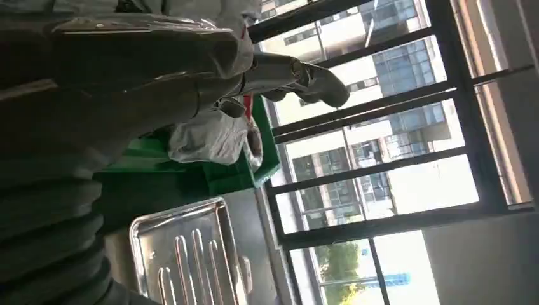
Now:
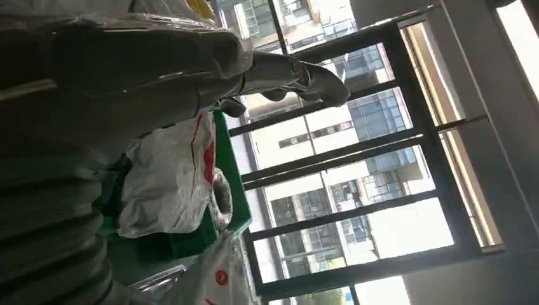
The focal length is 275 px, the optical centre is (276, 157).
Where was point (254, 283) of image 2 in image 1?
[276, 234]
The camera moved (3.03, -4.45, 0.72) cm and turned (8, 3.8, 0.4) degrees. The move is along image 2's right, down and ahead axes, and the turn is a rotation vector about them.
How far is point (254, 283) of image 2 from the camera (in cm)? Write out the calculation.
Same point in image 1: (276, 234)
Lens distortion: small
Without the rotation = (276, 234) rotated by (-8, -3.8, -0.4) degrees = (258, 278)
Parallax in y = 278 − 283 = -5 px, too small to triangulate
Depth ≈ 216.8 cm
